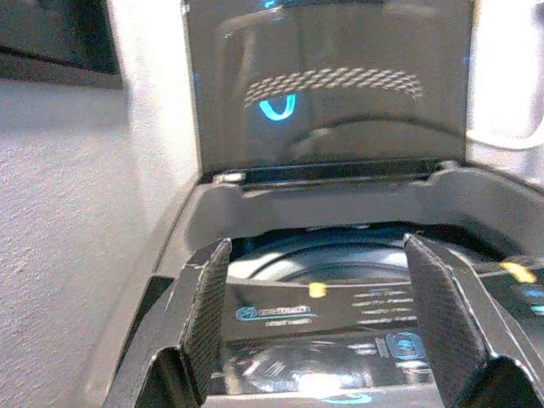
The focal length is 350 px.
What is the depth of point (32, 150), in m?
0.392
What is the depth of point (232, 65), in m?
0.493
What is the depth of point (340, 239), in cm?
57.8
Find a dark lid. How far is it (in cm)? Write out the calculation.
Pixel: (325, 81)
Edges: (195, 87), (467, 87)
Apparent size = 467 - 195 = 272 px
Actual size: about 40.4 cm
Depth = focal length * actual size / apparent size = 350 * 40.4 / 272 = 52.0 cm
